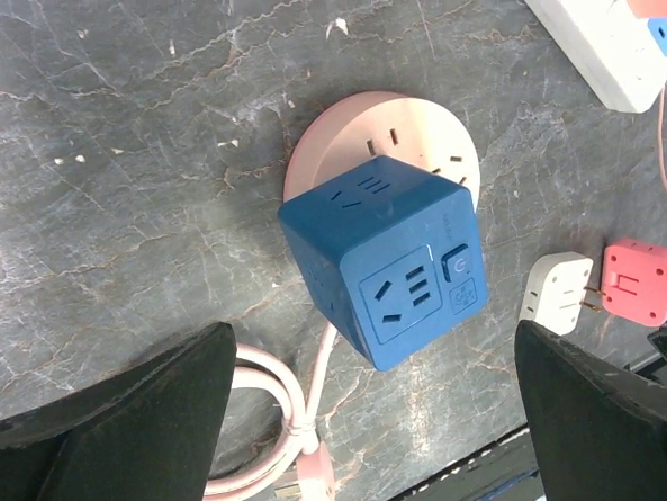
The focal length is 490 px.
From the camera's view, which side of the white adapter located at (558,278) should I push, right or left, to slide it away from the blue cube plug?
Answer: left
Moving straight at a fixed speed, which of the white adapter or the blue cube plug would take the camera more seconds to touch?
Answer: the white adapter
Which gripper side, left or right, should face the white adapter for a sideways push, as the camera sees it?
Answer: right
Lowering the maximum range of a depth filter until one of the white adapter or the blue cube plug is dropped, which goes first?
Answer: the white adapter
